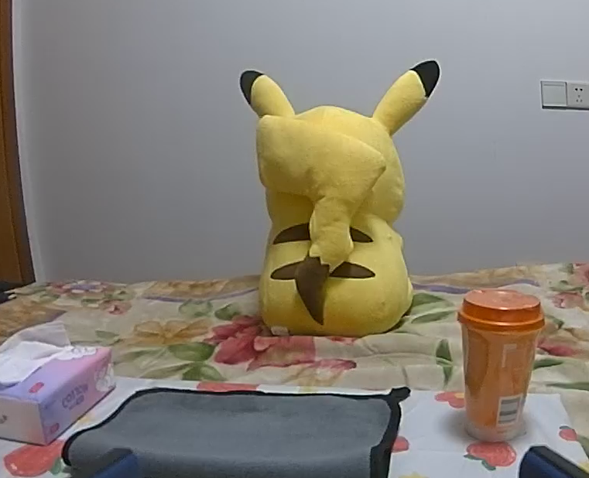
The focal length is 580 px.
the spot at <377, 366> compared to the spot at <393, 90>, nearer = spot at <377, 366>
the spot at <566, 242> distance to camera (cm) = 174.7
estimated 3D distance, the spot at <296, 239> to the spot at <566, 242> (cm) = 124.2
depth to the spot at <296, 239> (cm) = 88.3
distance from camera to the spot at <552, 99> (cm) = 168.4
